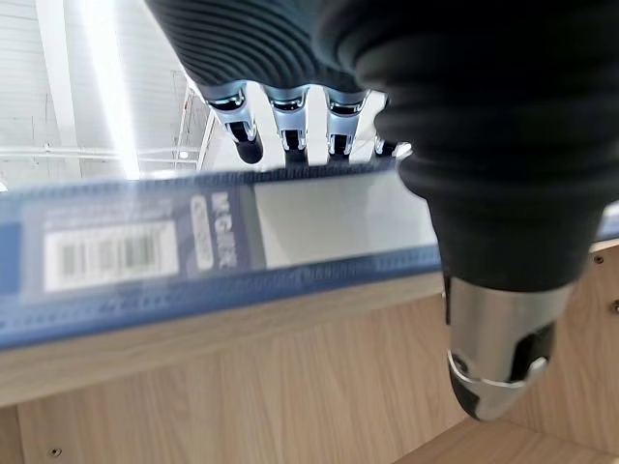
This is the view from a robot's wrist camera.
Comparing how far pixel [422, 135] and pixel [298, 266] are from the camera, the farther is pixel [298, 266].
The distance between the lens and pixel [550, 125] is 1.8 in.
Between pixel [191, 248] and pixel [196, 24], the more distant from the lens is pixel [191, 248].
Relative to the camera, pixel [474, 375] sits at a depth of 3.2 in.
